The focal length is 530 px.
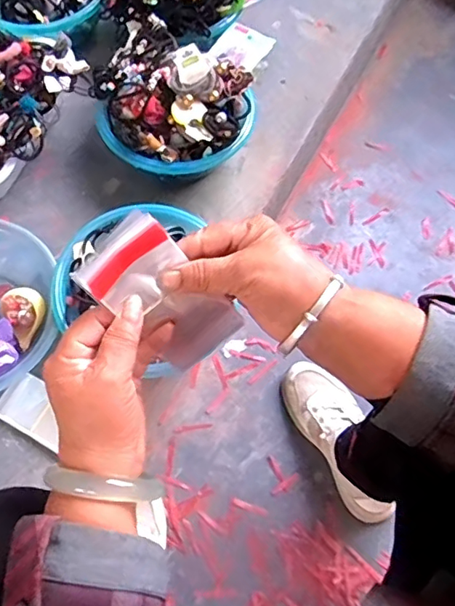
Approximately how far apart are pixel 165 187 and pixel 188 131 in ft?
0.34

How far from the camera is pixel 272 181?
811 millimetres

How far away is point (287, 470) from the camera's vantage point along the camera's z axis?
0.82 m

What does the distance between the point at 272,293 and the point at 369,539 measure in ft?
1.97

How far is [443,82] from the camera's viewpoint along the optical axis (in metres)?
1.19

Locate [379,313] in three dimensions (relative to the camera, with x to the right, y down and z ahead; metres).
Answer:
(0.091, 0.006, 0.337)

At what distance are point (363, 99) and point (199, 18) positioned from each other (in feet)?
1.49

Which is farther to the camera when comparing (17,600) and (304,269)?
(304,269)

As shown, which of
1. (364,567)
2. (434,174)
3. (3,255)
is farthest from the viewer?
(434,174)

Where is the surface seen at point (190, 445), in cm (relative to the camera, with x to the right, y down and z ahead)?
(-5.9, 22.0, 82.2)

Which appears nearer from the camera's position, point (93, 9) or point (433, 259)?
point (93, 9)

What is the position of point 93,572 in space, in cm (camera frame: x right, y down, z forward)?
(-7.4, 14.7, 28.5)

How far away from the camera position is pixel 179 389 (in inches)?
33.36

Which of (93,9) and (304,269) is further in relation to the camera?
(93,9)

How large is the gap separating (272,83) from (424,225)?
39.0 centimetres

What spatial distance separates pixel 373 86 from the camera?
45.38 inches

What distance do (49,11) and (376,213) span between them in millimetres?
675

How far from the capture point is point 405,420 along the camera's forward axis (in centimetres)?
35.4

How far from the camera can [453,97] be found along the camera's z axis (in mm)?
1167

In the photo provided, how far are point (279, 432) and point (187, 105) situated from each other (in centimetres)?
50.7

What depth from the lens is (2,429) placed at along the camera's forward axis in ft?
2.05

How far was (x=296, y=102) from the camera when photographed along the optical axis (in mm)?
882

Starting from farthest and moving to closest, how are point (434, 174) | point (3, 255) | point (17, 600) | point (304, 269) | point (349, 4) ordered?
1. point (434, 174)
2. point (349, 4)
3. point (3, 255)
4. point (304, 269)
5. point (17, 600)
